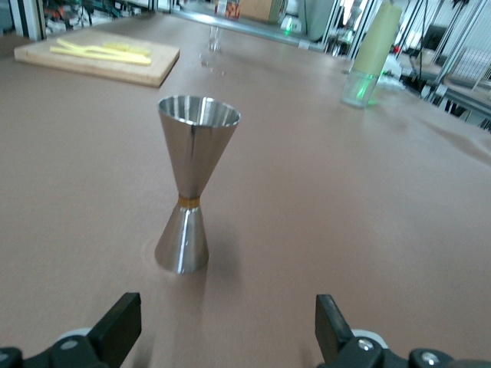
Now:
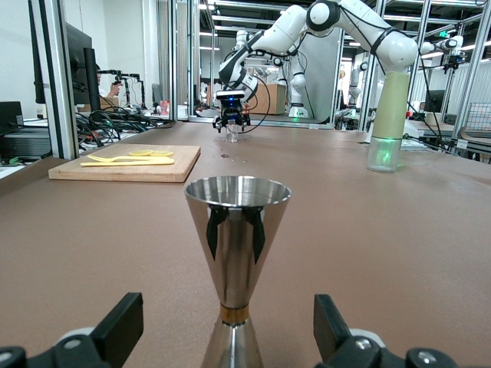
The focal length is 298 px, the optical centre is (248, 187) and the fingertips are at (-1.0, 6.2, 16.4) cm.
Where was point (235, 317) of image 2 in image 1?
[189, 205]
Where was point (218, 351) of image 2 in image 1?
[174, 227]
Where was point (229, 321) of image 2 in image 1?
[184, 208]
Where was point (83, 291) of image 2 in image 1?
[63, 176]
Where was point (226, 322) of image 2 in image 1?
[182, 208]
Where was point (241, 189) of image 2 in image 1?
[203, 109]
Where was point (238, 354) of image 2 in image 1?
[189, 230]
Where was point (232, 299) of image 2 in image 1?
[187, 190]
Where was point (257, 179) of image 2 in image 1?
[217, 102]
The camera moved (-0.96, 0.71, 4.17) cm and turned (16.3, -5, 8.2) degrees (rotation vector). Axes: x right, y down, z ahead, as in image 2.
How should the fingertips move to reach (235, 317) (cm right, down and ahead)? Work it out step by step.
Match in image 1: (189, 205)
Lens distortion: small
Without the rotation = (189, 205) rotated by (-16.3, 5, -8.2) degrees = (222, 300)
Shift in y = 300 - 317 = -17 px
Pixels from centre = 300 - 187 = 113 px
Depth = (focal length * move down - pixels from centre * move ahead) / shift = (298 * 0.71 - 113 * 4.17) / (-17) = (211.58 - 471.21) / (-17) = -259.63 / (-17) = 15.3 cm
Right of the camera = (x - centre x) * depth / focal length = (235 - 248) * 15.3 / 298 = -0.7 cm
Down from the camera = (y - centre y) * depth / focal length = (317 - 187) * 15.3 / 298 = 6.7 cm
From the fingertips = (right, down, depth) - fingertips = (-0.7, 6.7, 15.3) - (-1.0, 6.2, 16.4) = (0.3, 0.5, -1.1) cm
Between the fingers? yes
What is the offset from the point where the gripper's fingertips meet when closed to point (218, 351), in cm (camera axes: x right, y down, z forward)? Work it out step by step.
Match in image 1: (174, 227)
Lens distortion: small
Without the rotation = (174, 227) rotated by (-16.3, 5, -8.2) degrees = (209, 327)
Shift in y = 327 - 351 = -24 px
Pixels from centre = 327 - 187 = 140 px
Depth = (focal length * move down - pixels from centre * move ahead) / shift = (298 * 0.71 - 140 * 4.17) / (-24) = (211.58 - 583.8) / (-24) = -372.22 / (-24) = 15.5 cm
Right of the camera = (x - centre x) * depth / focal length = (218 - 248) * 15.5 / 298 = -1.6 cm
Down from the camera = (y - centre y) * depth / focal length = (351 - 187) * 15.5 / 298 = 8.5 cm
From the fingertips = (right, down, depth) - fingertips = (-1.6, 8.5, 15.5) - (-1.0, 6.2, 16.4) = (-0.6, 2.3, -0.9) cm
Between the fingers? no
